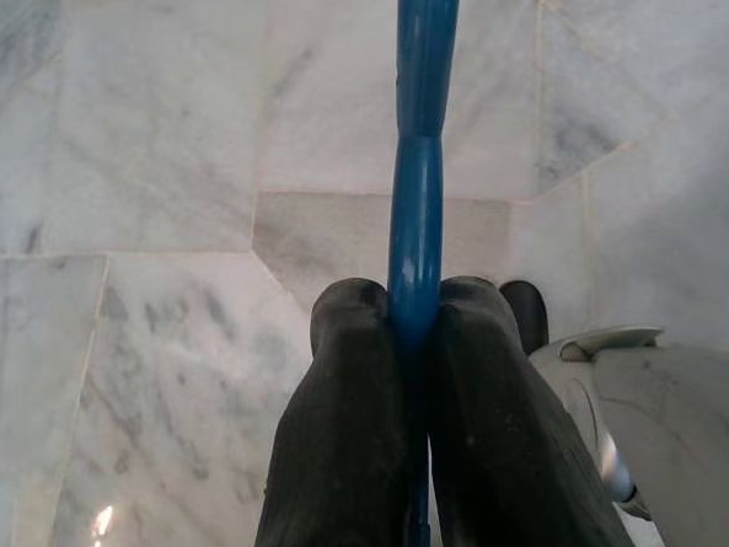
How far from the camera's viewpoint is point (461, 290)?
8.8cm

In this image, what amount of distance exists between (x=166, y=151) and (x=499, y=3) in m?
0.49

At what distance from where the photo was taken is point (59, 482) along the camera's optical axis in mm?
697

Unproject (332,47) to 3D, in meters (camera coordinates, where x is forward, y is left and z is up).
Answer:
(0.663, 0.043, 0.305)

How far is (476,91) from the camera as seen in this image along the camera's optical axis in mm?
634

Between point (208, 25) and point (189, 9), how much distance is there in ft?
0.12

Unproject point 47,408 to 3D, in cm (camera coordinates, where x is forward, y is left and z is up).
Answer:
(70.7, 46.2, -19.7)

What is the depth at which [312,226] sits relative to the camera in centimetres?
65.5

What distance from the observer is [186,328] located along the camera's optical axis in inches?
26.64

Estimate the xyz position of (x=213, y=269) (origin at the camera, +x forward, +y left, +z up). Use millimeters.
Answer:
(673, 206, 4)

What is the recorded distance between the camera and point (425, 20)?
7.7 cm

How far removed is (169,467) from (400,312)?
70.5 cm

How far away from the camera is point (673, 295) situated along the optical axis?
595 millimetres

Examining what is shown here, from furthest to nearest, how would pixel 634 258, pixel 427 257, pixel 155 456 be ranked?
pixel 155 456 > pixel 634 258 > pixel 427 257

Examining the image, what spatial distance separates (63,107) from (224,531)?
0.65 metres

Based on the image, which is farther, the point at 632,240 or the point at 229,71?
the point at 229,71

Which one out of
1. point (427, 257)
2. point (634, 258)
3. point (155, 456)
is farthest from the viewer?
point (155, 456)

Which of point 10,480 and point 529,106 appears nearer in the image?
point 529,106

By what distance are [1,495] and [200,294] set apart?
0.43m

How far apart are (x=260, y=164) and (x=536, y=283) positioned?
1.305 feet

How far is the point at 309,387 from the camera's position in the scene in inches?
2.61

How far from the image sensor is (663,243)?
1.962ft

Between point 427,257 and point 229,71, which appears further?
point 229,71
